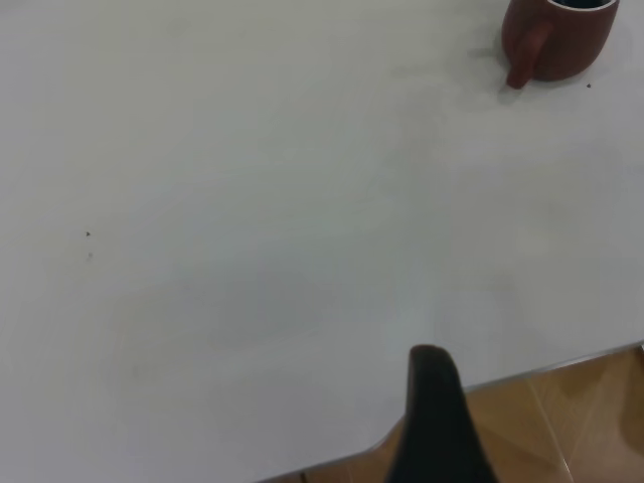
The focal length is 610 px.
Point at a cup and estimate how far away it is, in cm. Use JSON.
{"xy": [559, 41], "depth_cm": 53.7}
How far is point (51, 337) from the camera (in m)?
0.498
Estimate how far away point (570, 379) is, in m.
1.537
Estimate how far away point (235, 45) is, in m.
0.630
